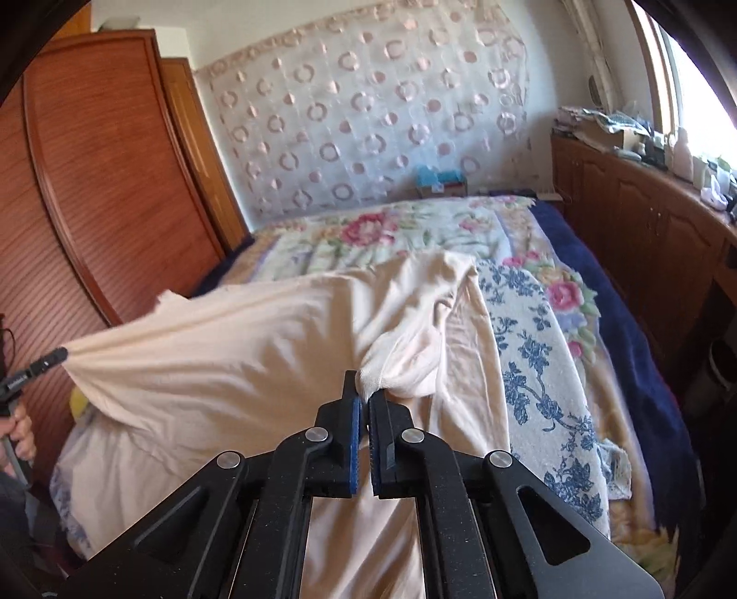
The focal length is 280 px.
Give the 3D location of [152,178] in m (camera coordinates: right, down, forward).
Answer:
(-0.860, -0.526, 0.850)

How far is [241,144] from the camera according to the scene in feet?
5.813

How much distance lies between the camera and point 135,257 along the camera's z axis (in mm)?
806

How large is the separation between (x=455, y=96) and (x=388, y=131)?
518 millimetres

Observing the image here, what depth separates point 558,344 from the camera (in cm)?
20.4

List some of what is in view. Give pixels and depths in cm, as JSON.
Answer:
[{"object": "blue-patterned blanket", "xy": [539, 350], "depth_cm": 20.8}]

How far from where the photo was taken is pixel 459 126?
1494 millimetres

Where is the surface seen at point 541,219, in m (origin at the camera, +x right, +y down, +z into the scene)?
(0.705, -0.338, 0.912)

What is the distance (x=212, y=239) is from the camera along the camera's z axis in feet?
4.037

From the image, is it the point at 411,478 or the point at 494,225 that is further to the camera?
the point at 494,225

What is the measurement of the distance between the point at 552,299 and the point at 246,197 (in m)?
2.211

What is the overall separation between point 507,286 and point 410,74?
5.829ft

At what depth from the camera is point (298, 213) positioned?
2092 millimetres

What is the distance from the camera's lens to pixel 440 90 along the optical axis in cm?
136.1

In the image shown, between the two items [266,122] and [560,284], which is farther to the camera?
[266,122]

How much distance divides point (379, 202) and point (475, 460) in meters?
2.023

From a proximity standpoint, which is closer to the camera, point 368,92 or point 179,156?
point 179,156

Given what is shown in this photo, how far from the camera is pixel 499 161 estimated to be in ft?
5.073
